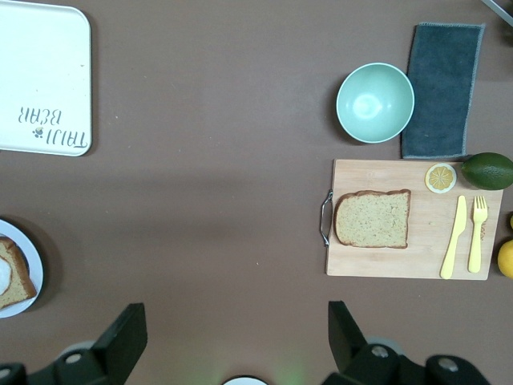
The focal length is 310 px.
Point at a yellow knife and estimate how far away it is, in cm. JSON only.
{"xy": [460, 220], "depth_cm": 59.9}
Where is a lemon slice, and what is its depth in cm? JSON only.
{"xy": [441, 176], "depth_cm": 58.3}
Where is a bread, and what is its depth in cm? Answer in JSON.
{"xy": [371, 218], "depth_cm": 60.4}
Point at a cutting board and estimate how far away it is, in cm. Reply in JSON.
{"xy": [431, 210], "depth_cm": 59.8}
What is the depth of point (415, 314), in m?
0.65
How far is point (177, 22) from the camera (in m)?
0.56
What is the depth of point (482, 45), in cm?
55.3
